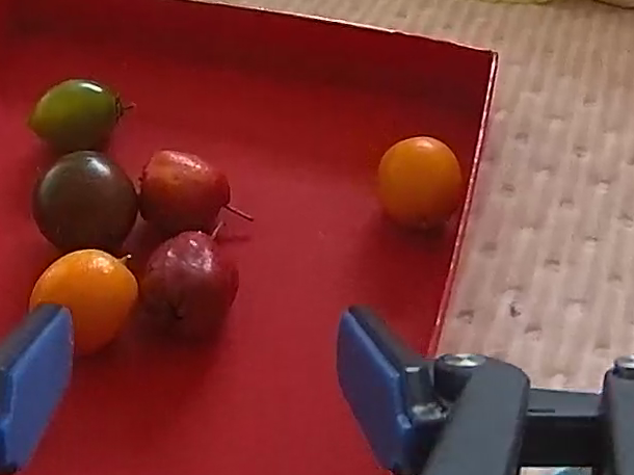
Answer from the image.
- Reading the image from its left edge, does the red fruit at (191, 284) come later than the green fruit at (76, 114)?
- Yes.
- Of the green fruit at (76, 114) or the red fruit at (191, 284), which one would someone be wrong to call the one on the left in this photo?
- The red fruit.
